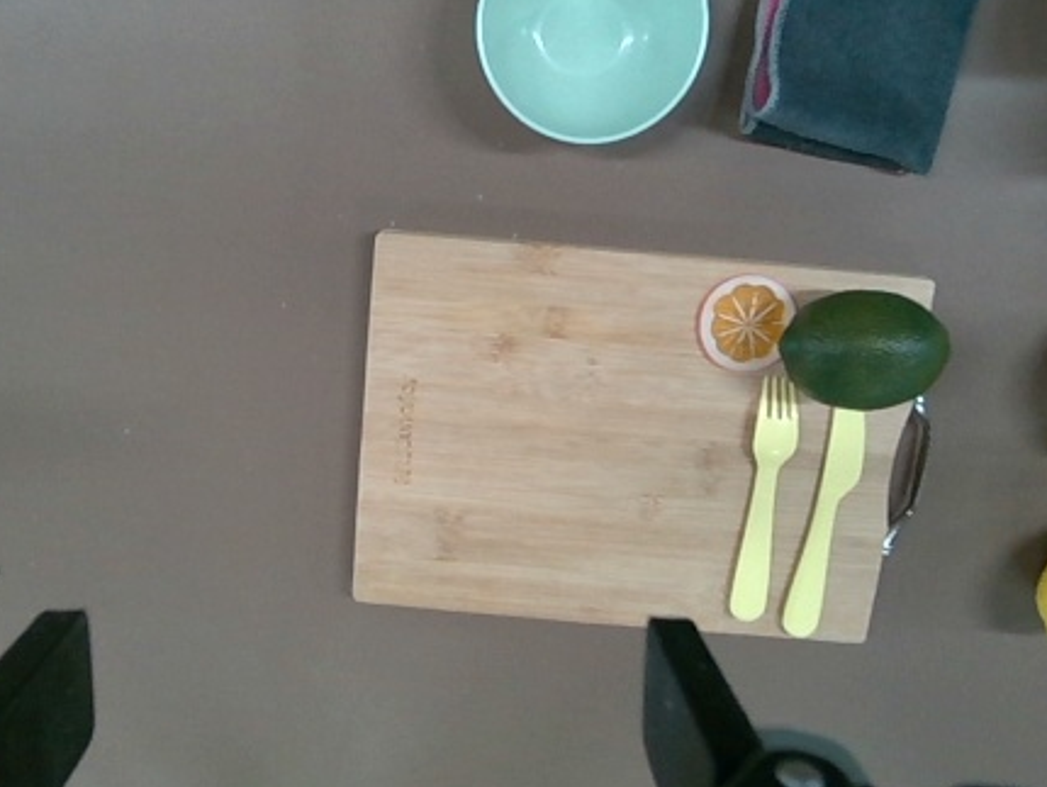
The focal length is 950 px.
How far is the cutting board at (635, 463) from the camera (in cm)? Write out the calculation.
Real size ≈ 23.5 cm
Opposite edges: (622, 624), (653, 255)
Apparent size = sqrt((653 - 622)^2 + (624 - 255)^2) = 370 px
Distance = focal length * real size / apparent size = 950 * 23.5 / 370 = 60.3 cm
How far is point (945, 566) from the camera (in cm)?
59.4
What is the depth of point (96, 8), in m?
0.543
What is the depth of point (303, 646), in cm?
62.0
